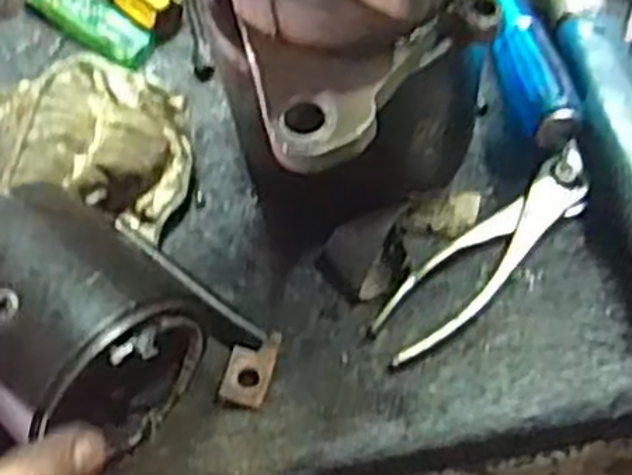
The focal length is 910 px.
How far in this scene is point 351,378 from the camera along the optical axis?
1.242ft

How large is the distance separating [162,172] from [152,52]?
76 millimetres

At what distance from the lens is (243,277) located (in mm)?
407

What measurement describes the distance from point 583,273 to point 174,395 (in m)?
0.179

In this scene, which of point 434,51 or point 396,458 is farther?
point 396,458

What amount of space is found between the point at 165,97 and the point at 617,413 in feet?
0.797

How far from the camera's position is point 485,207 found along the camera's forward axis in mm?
405

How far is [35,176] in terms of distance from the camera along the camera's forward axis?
383 mm

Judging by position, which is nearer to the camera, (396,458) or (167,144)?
(396,458)

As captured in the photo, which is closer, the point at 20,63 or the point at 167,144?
the point at 167,144

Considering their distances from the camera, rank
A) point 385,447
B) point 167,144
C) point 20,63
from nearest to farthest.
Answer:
1. point 385,447
2. point 167,144
3. point 20,63

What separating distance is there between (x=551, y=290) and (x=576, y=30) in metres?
0.120

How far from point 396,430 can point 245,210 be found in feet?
0.406

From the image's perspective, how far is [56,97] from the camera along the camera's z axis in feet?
1.356

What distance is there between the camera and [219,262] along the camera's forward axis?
0.411 meters

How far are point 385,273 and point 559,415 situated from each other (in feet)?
0.297

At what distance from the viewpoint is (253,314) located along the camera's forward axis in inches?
15.71

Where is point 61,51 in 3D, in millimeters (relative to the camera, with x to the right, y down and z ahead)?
(-131, -96, 463)

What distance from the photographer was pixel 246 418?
0.374 m

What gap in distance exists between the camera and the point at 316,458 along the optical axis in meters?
0.365

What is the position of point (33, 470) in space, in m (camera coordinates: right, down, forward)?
(-0.087, 0.071, 0.288)

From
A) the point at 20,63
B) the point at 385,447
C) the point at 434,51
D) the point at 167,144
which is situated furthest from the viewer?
the point at 20,63

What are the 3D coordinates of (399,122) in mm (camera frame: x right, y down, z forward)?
(36, -49, 386)
